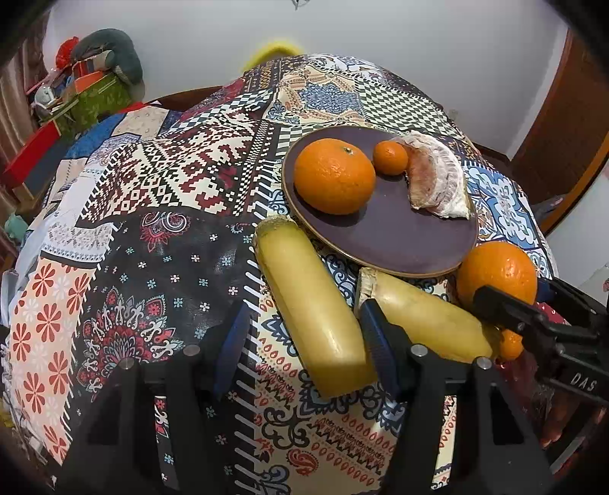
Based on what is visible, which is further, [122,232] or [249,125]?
[249,125]

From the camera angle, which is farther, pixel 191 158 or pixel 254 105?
pixel 254 105

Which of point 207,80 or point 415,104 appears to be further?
point 207,80

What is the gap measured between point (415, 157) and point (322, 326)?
19.2cm

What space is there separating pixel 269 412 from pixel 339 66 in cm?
60.8

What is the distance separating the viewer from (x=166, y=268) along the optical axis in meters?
0.135

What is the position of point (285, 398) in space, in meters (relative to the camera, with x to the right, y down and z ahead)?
(-0.011, 0.082, 0.107)

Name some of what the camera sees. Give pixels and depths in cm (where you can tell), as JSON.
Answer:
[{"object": "patchwork cloth", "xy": [160, 213], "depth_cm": 15.7}, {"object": "wooden door", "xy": [563, 126]}, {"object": "small mandarin", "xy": [389, 157], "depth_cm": 20.7}, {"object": "dark brown plate", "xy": [396, 244], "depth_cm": 17.7}, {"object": "big stickered orange", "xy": [499, 272], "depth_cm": 10.7}]

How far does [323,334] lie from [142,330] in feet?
0.346

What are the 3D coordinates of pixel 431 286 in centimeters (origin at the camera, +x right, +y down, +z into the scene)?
(9.6, 3.1, 15.7)

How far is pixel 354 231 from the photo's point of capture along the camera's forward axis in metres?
0.179

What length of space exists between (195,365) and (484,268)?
0.524 feet

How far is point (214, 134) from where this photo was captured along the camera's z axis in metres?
0.220

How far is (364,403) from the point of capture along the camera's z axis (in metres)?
0.107

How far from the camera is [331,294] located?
123 mm

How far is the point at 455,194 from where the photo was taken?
19.4cm

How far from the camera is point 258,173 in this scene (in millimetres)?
199

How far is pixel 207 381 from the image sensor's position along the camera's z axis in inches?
2.47
